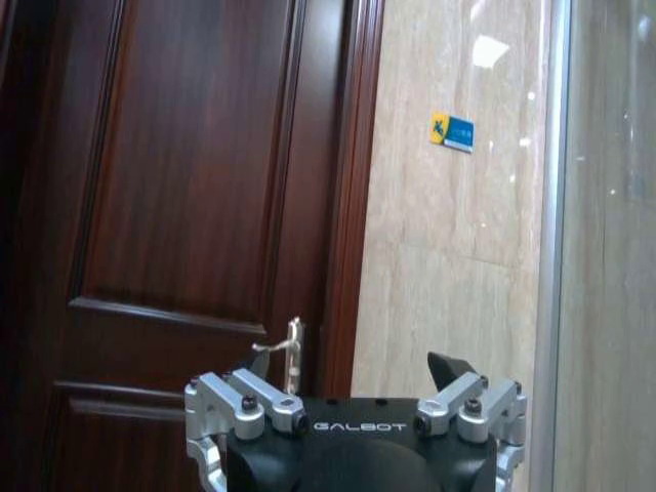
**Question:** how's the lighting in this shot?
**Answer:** it's dim over on the left side, while the wall on the right is brighter with some shiny reflections.

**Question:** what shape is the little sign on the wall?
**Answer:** rectangular

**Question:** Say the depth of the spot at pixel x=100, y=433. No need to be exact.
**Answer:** 69 centimetres

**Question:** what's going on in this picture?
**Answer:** a robot gripper is in front of a dark reddish-brown wooden door with a metal handle, next to a shiny beige wall with a small blue and yellow sign on it.

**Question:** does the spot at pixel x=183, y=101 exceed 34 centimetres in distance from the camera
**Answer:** yep

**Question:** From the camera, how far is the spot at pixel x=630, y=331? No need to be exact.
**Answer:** 87 centimetres

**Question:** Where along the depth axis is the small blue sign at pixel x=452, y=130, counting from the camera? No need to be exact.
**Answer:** 84 centimetres

